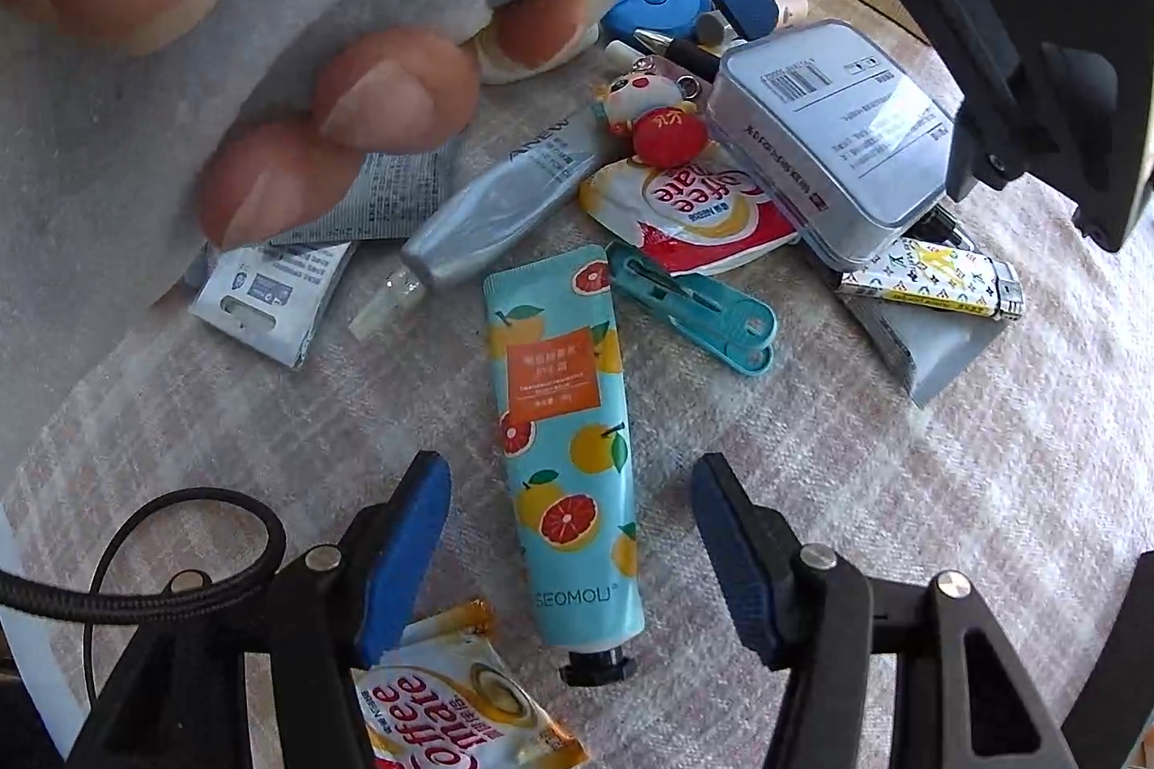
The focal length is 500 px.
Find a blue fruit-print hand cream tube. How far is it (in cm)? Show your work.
Location: (568, 431)
Opposite edges: (504, 477), (632, 460)
Size in the image = sqrt((632 - 504)^2 + (477 - 460)^2) = 129 px
Physical size ≈ 3.0 cm
Distance from the camera = focal length * physical size / size in the image = 500 * 3.0 / 129 = 11.6 cm
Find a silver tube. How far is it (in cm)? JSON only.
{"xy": [504, 204], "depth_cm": 14.6}
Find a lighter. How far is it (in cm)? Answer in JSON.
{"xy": [933, 277], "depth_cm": 12.1}
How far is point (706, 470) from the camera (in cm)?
10.6
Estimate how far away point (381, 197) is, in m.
0.149
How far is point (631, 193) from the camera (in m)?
0.137
